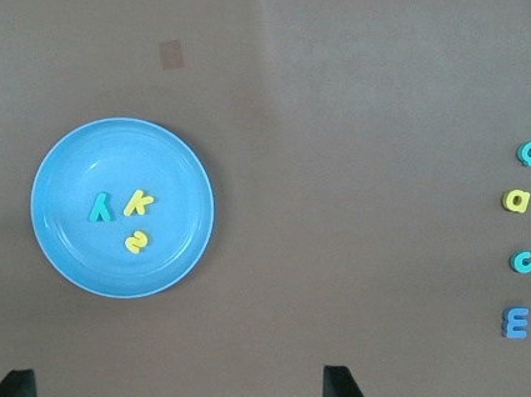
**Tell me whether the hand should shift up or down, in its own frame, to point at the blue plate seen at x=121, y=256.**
down

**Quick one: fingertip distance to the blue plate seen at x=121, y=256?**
~0.393 m

